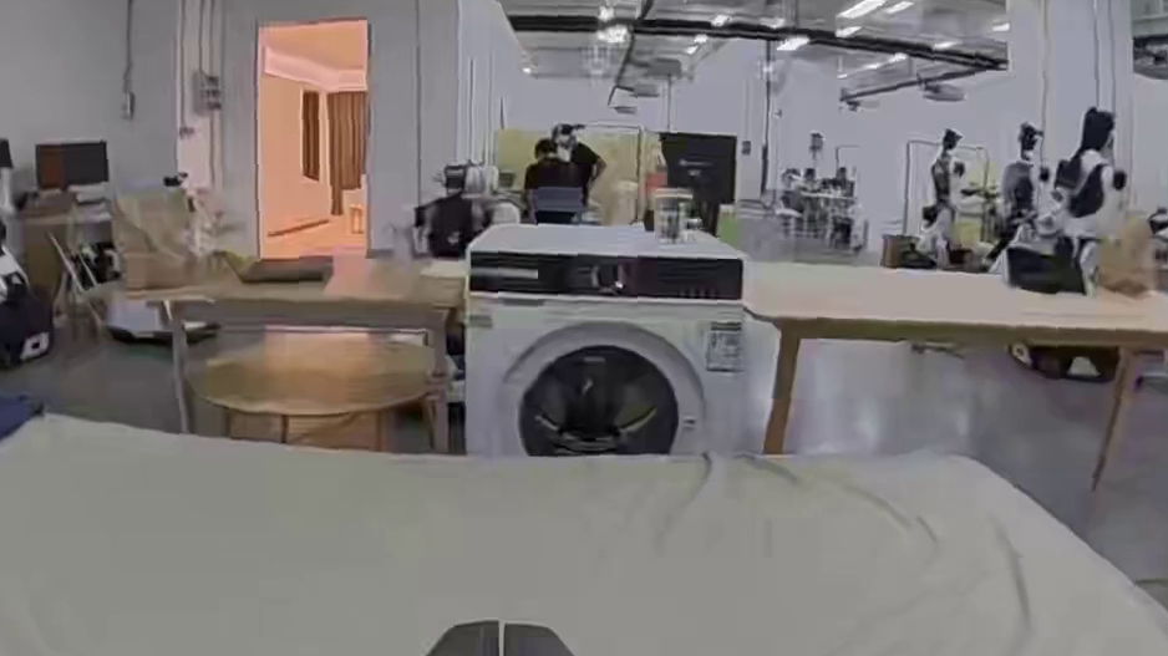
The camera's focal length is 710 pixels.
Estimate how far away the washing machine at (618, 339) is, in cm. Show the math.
True size ≈ 59.1 cm
Edges: (466, 339), (748, 339)
Size in pixels = 748 - 466 = 282 px
Depth = focal length × true size / size in pixels = 710 × 59.1 / 282 = 148.8 cm
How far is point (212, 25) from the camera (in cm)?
591.5
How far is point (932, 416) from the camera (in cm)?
282.6
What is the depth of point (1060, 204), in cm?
325.5
